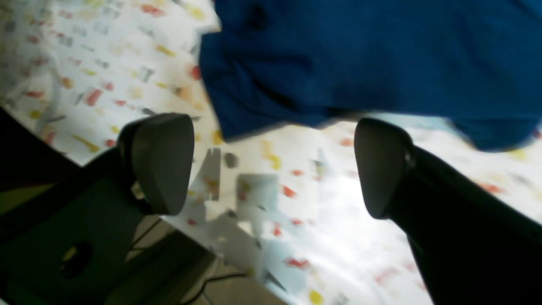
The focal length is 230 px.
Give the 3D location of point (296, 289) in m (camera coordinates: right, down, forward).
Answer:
(0.021, 0.115, 0.195)

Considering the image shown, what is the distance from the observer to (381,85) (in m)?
0.176

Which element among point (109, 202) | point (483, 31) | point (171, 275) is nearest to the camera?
point (109, 202)

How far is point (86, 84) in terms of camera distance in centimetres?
22.2

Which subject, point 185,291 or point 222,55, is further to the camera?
point 185,291

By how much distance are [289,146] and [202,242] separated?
11.3 cm

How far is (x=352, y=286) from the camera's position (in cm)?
19.0

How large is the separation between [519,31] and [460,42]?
0.037 meters

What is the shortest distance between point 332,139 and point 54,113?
270 mm

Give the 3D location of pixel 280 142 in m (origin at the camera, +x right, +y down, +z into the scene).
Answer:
(0.008, -0.009, 0.196)

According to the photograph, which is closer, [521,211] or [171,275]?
[521,211]

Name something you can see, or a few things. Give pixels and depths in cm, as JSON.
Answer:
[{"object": "t-shirt", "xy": [360, 54], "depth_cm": 17.7}]

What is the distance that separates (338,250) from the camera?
0.192m

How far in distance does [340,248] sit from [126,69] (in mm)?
247

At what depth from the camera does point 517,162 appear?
0.168 m

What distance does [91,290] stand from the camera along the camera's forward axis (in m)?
0.056

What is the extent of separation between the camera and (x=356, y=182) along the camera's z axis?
188mm

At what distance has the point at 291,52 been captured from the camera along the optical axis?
0.606 feet
